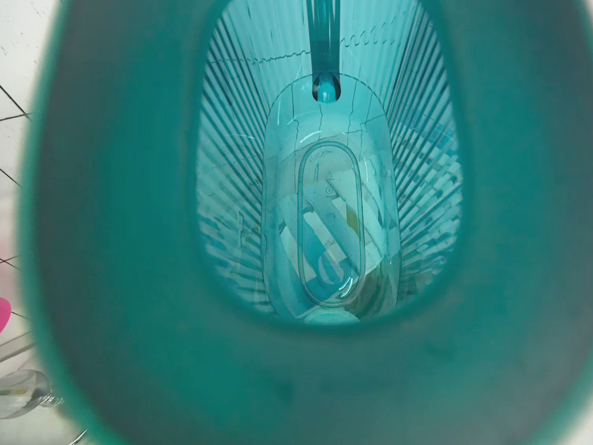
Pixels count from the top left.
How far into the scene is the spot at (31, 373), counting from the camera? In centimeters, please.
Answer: 34.5
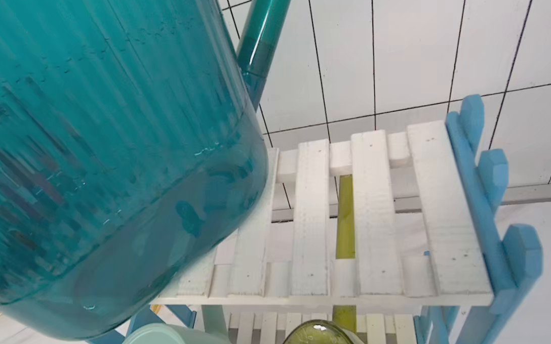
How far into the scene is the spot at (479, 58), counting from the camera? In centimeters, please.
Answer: 40.4
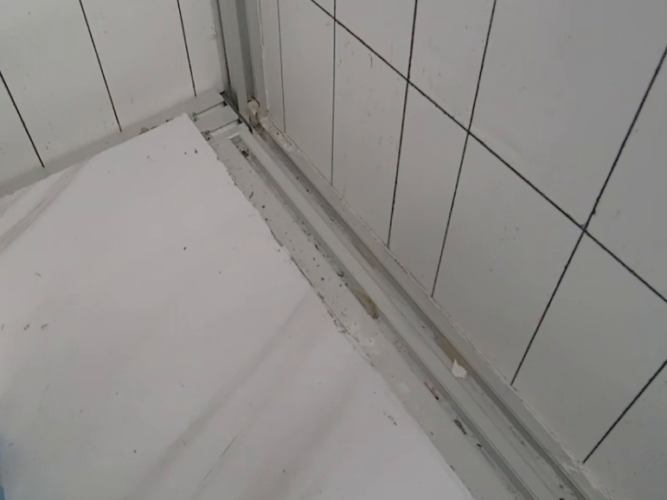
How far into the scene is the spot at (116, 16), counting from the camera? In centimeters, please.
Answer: 48.1
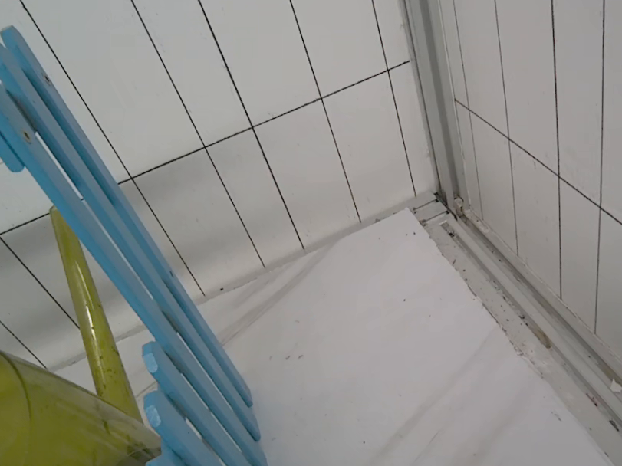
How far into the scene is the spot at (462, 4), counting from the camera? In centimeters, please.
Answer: 47.2
